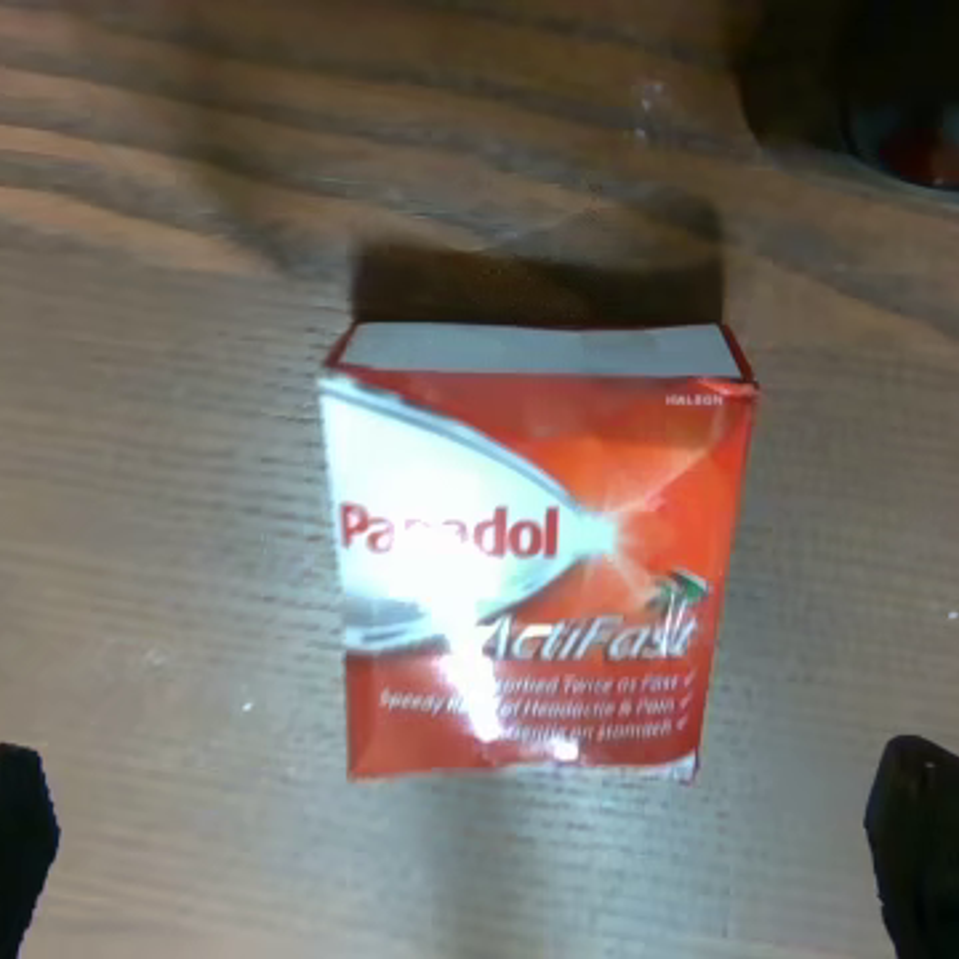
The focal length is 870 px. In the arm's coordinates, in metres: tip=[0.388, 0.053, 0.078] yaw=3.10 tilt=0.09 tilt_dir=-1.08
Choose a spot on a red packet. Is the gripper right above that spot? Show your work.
Red packet: at (534, 448)
Spot straight below the gripper: (448, 560)
Offset right in the picture ≈ 0.014 m
Offset up in the picture ≈ 0.021 m
Picture right, in the arm's axes = (cos(yaw), sin(yaw)) = (cos(3.10), sin(3.10)) = (-0.999, 0.042)
Picture up, in the arm's axes = (-sin(yaw), cos(yaw)) = (-0.042, -0.999)
Move = offset right · picture right + offset up · picture up = 0.014 · (-0.999, 0.042) + 0.021 · (-0.042, -0.999) = (-0.015, -0.020) m
New position = tip + move = (0.388, 0.053) + (-0.015, -0.020) = (0.373, 0.033) m
Distance to move = √((-0.015)² + (-0.020)²) = 0.025 m
Lined up (within 0.02 m)? 0.025 ≥ 0.02, so no
